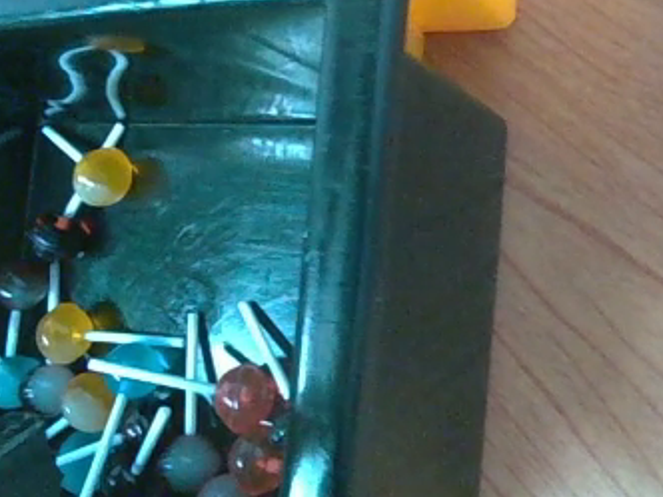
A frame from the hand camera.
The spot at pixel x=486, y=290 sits 15.9 cm from the camera.
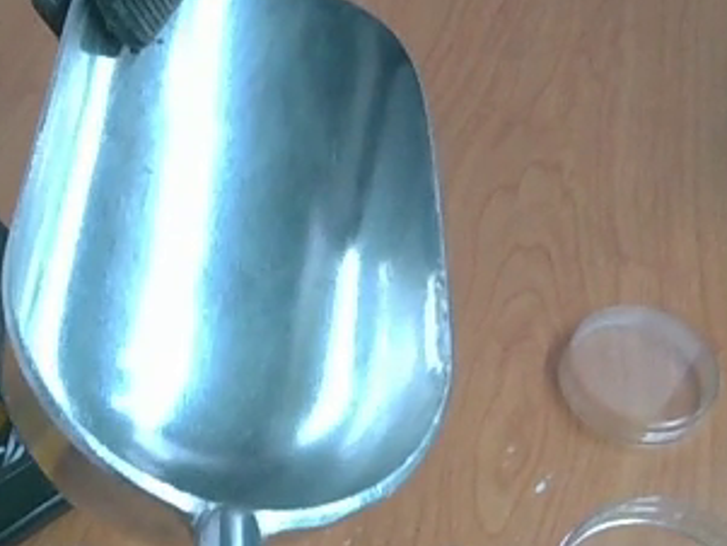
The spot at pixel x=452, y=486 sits 40.2 cm from the camera.
